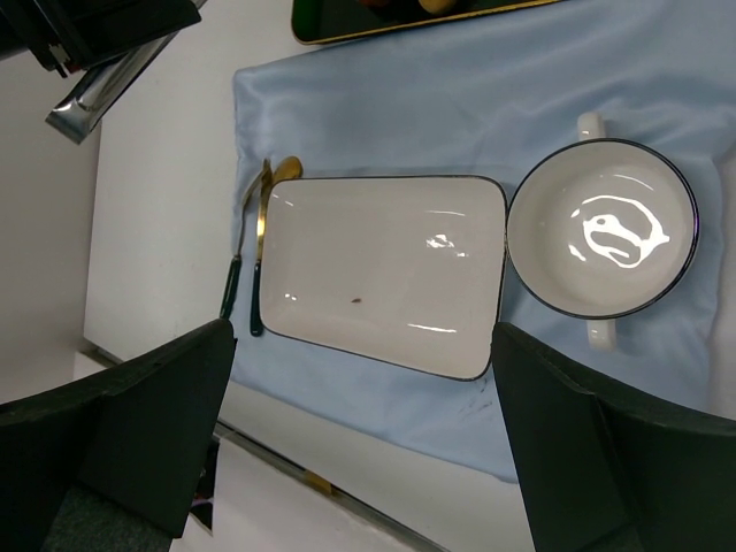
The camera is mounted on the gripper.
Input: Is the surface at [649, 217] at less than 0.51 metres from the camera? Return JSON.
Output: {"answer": true}
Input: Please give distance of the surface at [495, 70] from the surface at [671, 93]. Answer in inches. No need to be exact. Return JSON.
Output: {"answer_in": 5}
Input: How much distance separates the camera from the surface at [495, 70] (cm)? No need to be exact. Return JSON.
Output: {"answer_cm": 34}
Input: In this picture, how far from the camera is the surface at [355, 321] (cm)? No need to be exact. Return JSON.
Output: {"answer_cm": 41}
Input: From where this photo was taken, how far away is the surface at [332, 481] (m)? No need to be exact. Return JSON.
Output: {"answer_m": 0.44}
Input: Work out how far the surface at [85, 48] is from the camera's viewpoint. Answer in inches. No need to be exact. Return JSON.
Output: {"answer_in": 10}
